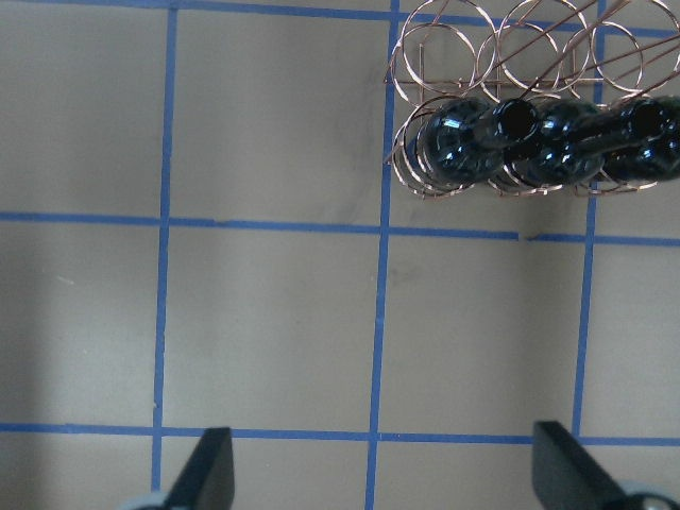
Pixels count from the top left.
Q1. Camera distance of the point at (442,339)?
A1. 56.4 centimetres

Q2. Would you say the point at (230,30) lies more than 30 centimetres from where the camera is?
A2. Yes

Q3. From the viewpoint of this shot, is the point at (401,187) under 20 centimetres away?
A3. No

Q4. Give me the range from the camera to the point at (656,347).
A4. 57.5 centimetres

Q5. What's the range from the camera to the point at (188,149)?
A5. 54.1 centimetres

